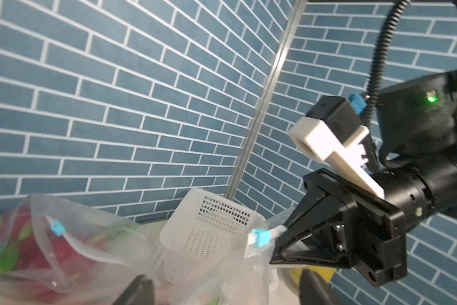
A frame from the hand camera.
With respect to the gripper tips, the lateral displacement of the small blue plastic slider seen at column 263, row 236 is 3.2 centimetres to the right.
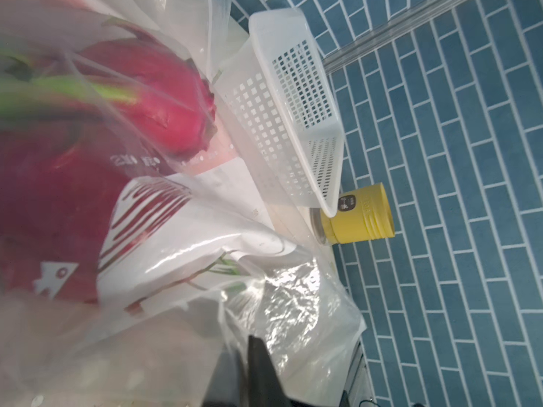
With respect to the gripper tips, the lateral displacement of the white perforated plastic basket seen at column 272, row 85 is 3.3 centimetres to the right.
